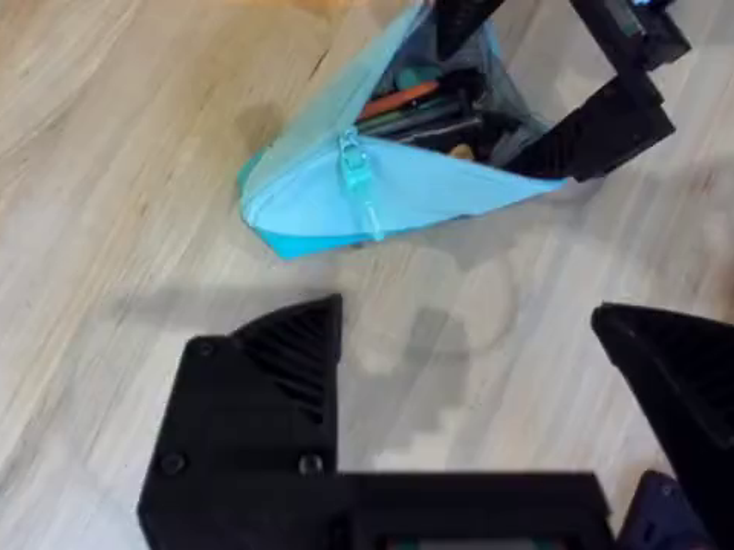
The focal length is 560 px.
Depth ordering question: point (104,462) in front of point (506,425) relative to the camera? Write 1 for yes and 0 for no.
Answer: 1
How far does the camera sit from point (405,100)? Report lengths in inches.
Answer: Its depth is about 16.4 inches.
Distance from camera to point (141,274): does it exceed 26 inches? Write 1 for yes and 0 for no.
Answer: 0
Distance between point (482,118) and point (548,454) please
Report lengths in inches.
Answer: About 10.4 inches.
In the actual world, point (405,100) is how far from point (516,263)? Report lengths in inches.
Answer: Around 6.1 inches, point to point.
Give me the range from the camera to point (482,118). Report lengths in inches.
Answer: Estimated at 17.0 inches.
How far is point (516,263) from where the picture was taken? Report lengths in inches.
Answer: 17.8 inches from the camera.
